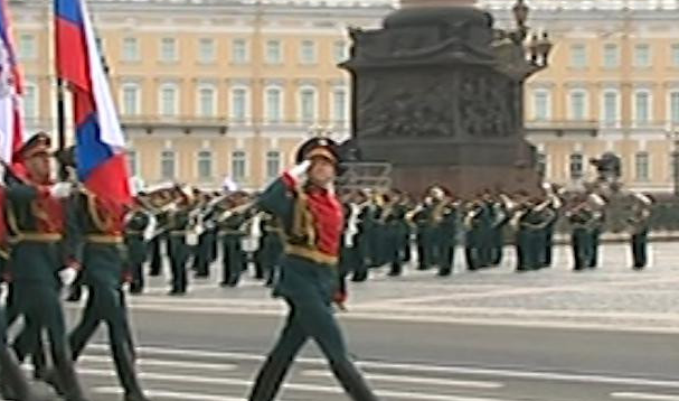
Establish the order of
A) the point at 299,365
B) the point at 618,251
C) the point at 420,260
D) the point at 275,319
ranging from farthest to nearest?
the point at 618,251, the point at 420,260, the point at 275,319, the point at 299,365

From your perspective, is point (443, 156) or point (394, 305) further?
point (443, 156)

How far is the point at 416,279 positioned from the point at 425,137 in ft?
24.4

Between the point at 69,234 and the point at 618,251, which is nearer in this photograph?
the point at 69,234

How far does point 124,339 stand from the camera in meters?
13.1

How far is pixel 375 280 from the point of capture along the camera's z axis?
29771 mm

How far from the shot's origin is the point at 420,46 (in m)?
36.9

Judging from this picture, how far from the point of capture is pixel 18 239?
42.8 ft

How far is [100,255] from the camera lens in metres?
13.3

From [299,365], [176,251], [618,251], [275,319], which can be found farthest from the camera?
[618,251]

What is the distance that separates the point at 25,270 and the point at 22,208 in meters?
0.37

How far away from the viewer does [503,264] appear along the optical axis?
35244 mm

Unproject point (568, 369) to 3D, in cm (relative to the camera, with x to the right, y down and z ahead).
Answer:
(163, 120, 1616)

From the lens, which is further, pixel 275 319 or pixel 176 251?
pixel 176 251

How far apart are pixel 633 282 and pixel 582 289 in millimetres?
2106

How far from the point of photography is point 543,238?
3276 centimetres

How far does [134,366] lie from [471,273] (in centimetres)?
1887

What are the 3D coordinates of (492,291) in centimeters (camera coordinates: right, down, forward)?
(181, 108, 2666)

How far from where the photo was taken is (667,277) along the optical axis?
30.9m

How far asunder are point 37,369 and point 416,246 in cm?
1933

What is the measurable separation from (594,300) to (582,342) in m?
5.78

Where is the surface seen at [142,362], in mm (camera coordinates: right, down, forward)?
(-1440, 1184, 16407)

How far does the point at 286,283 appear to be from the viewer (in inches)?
472
